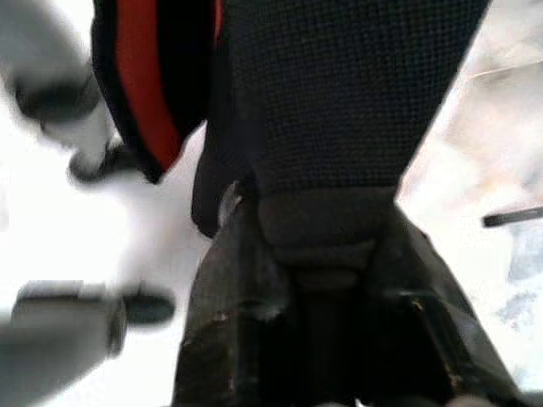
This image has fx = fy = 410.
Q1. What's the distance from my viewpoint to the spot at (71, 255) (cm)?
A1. Approximately 71.1 cm.

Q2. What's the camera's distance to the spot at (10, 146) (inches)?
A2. Roughly 29.7 in.

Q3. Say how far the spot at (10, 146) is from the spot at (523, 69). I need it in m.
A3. Roughly 1.048 m in a straight line.

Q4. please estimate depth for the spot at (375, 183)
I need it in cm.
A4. 6.2 cm.

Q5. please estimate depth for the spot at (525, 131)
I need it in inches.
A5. The spot at (525, 131) sits about 32.3 in away.

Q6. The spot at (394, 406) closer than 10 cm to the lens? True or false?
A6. True

